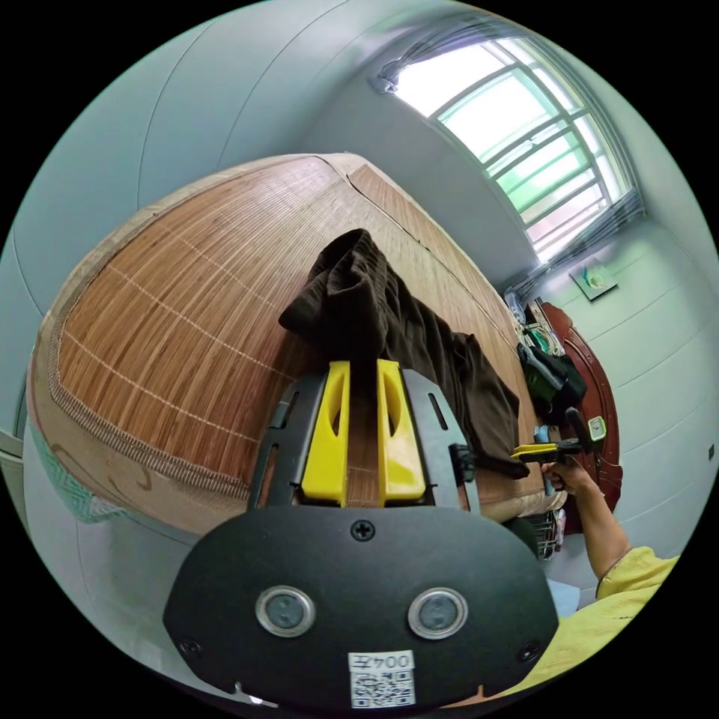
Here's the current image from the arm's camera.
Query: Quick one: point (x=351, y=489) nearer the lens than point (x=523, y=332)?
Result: yes
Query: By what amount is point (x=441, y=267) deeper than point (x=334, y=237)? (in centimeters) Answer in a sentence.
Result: Seen from the camera, point (x=441, y=267) lies further off than point (x=334, y=237) by about 37.5 centimetres.
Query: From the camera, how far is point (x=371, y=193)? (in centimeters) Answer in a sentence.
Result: The distance between the lens and point (x=371, y=193) is 64.9 centimetres.
